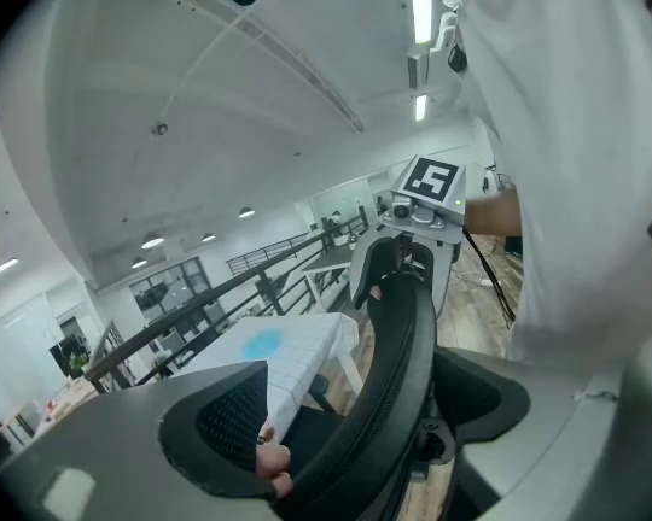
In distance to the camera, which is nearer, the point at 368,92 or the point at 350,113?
the point at 368,92

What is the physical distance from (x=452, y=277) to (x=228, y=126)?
5.009 meters

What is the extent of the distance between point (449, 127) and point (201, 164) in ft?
22.572

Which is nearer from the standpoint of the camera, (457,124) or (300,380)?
(300,380)

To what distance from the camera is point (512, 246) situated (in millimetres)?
2158

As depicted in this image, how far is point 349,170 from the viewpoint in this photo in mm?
5669

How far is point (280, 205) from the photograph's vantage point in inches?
256.15

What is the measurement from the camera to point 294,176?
241.59 inches

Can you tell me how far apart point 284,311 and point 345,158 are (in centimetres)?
532.6

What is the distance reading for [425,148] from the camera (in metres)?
4.535

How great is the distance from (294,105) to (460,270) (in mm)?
4561

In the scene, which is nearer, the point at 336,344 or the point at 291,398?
the point at 291,398

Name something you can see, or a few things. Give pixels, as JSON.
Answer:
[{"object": "backrest", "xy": [391, 349]}]

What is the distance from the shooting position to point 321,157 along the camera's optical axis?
574.7 centimetres

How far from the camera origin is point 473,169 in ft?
13.383

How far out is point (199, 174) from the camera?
4171 mm

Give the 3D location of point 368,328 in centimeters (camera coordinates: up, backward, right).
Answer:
(-82.5, -207.9, 50.5)

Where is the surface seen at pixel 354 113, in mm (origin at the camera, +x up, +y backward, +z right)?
(3755, -3900, 636)
